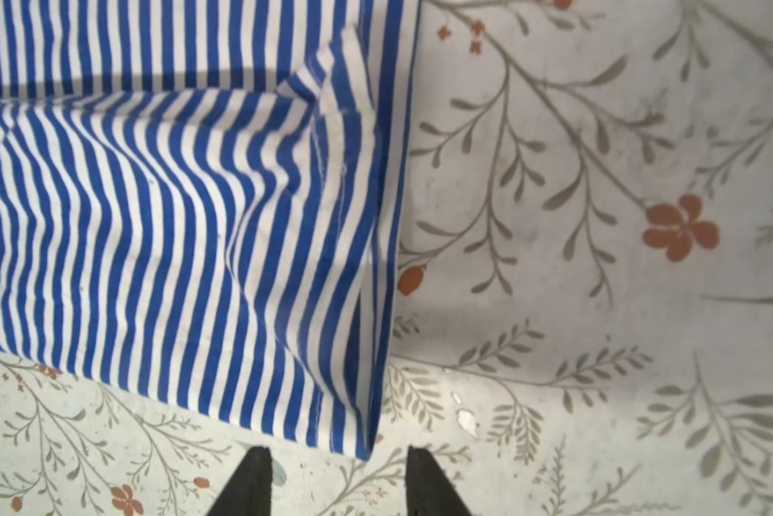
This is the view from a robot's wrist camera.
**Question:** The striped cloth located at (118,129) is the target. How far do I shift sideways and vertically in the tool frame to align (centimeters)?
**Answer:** 8.4 cm left, 7.0 cm up

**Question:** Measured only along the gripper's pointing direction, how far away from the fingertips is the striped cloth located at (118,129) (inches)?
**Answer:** 3.1 in

